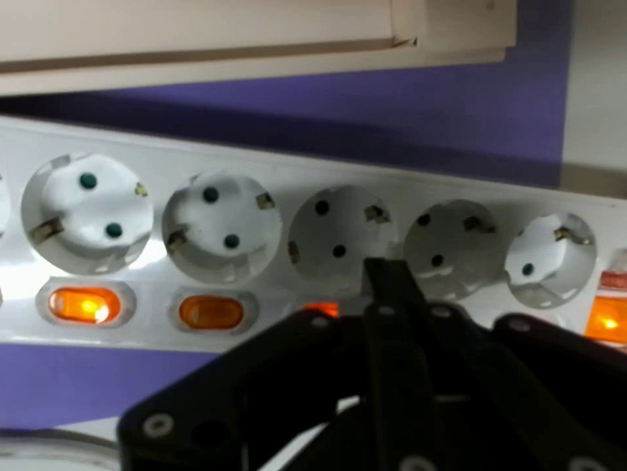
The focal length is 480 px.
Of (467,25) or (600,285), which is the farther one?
(600,285)

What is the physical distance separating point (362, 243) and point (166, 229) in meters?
0.075

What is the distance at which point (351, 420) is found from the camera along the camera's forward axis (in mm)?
90

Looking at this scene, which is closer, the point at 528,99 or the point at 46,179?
the point at 46,179

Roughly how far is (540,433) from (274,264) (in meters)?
0.105

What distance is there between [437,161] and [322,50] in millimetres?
69

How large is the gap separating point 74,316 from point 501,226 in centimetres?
15.4

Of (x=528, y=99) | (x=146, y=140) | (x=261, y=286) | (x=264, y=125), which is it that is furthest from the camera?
(x=528, y=99)

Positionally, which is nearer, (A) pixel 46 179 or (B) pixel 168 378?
(A) pixel 46 179

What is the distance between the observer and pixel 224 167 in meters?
0.155

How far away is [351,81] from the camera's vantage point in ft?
0.639

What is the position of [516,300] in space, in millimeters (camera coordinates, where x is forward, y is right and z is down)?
(191, 80, 26)

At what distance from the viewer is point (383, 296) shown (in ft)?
0.457

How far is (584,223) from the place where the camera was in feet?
0.613

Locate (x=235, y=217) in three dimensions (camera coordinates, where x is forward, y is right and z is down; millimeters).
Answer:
(177, -29, -7)

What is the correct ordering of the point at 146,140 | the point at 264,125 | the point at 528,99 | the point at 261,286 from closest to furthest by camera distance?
the point at 146,140, the point at 261,286, the point at 264,125, the point at 528,99

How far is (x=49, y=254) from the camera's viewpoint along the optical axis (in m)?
0.154

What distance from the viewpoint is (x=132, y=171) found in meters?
0.149

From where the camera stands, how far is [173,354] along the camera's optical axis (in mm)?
206

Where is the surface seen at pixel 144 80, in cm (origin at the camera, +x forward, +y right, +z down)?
(15.5, -5.5, -5.1)

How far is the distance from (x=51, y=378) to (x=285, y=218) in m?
0.125

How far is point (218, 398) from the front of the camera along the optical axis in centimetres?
9.2

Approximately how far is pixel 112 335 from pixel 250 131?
92mm
